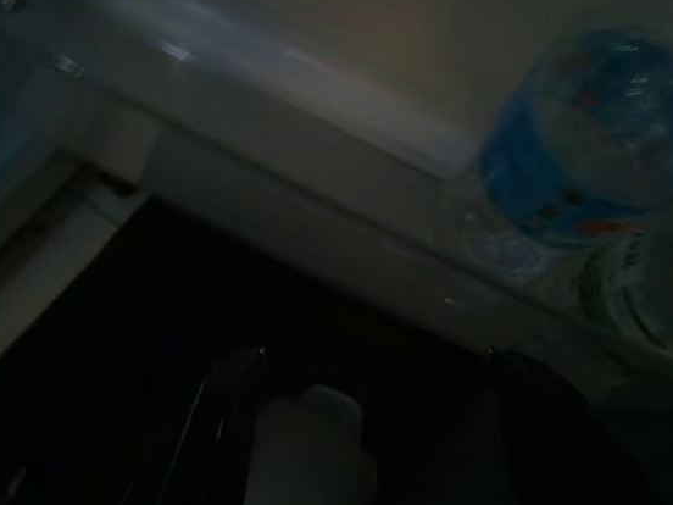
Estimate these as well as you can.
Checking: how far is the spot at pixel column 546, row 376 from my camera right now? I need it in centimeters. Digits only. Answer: 8.9
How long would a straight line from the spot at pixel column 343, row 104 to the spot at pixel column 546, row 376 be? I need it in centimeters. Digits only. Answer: 18.9
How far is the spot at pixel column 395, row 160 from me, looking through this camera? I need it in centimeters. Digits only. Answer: 23.9
